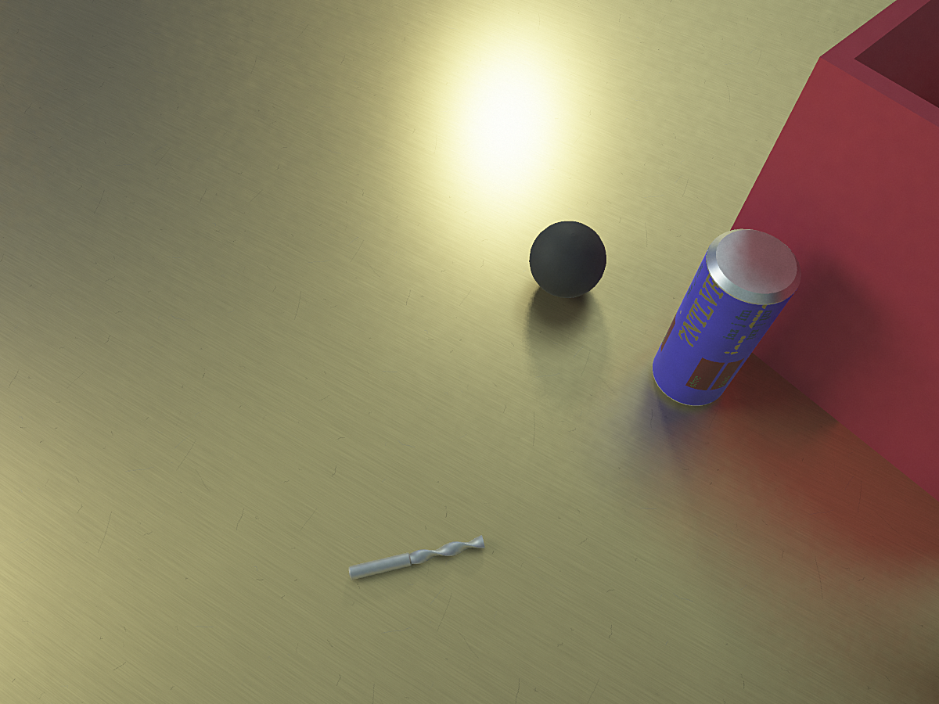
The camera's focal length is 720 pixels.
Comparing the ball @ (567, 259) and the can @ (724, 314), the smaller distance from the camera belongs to the can.
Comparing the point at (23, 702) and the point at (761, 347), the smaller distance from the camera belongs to the point at (23, 702).
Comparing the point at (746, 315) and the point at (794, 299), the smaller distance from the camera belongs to the point at (746, 315).
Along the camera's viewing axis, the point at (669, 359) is 19 in out.
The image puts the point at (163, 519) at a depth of 18 in.
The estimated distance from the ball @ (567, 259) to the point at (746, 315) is 6 in.
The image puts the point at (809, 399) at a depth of 20 in.
